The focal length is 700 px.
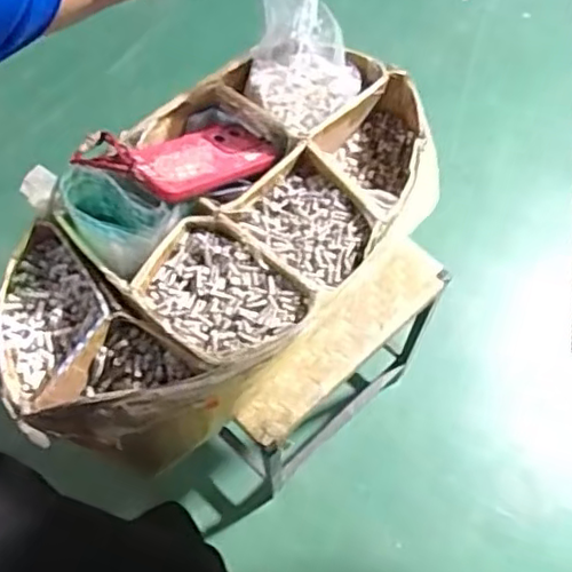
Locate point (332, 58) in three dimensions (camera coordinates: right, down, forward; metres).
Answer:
(0.053, -0.261, 0.815)

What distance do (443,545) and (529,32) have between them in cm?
100.6

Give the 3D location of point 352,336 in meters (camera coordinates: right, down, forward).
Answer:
(0.074, 0.057, 0.794)

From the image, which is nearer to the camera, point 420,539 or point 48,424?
point 48,424

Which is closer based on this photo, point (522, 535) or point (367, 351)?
point (367, 351)

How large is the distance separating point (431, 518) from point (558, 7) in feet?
3.45

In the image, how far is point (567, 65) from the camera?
1399 millimetres

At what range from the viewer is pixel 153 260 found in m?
0.70

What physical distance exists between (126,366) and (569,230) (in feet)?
2.89

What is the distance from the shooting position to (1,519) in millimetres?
522

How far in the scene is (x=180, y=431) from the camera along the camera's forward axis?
67.7cm

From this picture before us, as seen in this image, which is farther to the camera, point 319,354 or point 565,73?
point 565,73

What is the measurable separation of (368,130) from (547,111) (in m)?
0.66

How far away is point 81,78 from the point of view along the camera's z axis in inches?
51.48

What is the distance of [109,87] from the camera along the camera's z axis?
1.32 meters

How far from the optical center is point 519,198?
51.15 inches

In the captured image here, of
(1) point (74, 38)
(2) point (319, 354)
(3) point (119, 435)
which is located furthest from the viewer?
(1) point (74, 38)

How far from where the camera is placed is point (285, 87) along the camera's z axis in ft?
2.58

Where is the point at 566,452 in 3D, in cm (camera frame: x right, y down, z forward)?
(43.2, 25.7, 111.8)

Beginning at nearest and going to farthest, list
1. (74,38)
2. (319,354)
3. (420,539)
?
(319,354)
(420,539)
(74,38)

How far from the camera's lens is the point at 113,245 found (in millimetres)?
694

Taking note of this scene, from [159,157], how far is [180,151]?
26mm

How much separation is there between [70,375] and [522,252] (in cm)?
85.4
